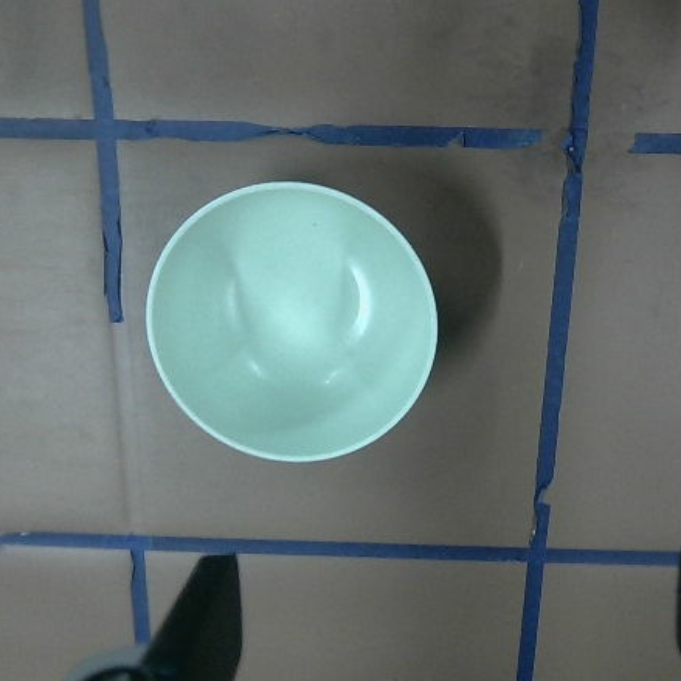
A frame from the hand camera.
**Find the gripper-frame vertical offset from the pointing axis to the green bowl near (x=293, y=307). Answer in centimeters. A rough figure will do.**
Move 4 centimeters up.

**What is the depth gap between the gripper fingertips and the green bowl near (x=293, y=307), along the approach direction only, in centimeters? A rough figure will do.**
It's 22 centimeters.

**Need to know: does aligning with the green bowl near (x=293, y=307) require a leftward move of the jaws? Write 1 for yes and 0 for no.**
1

